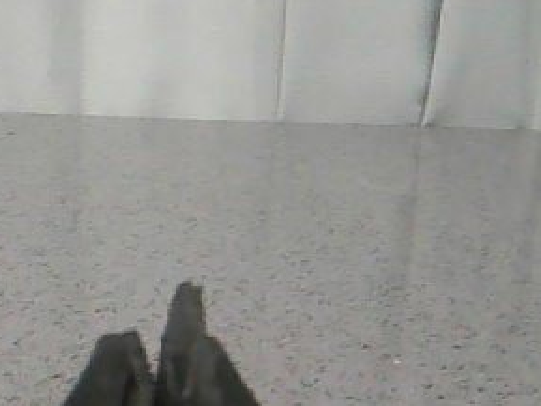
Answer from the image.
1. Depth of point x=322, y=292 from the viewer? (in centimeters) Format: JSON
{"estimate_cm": 43.4}
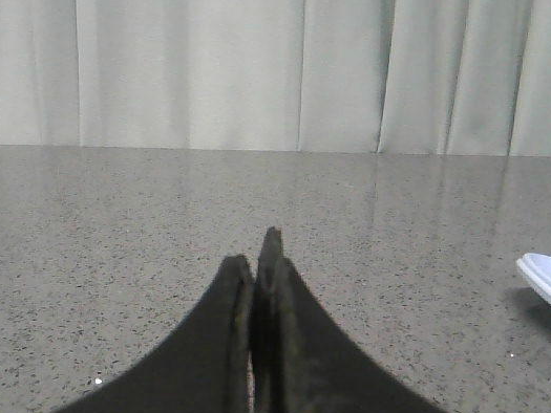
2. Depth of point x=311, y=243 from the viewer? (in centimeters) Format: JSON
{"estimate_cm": 44.2}
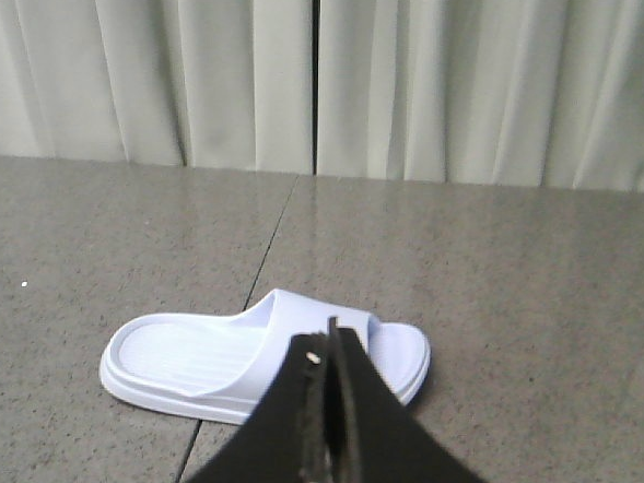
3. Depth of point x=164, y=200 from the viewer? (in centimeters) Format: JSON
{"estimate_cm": 69.8}
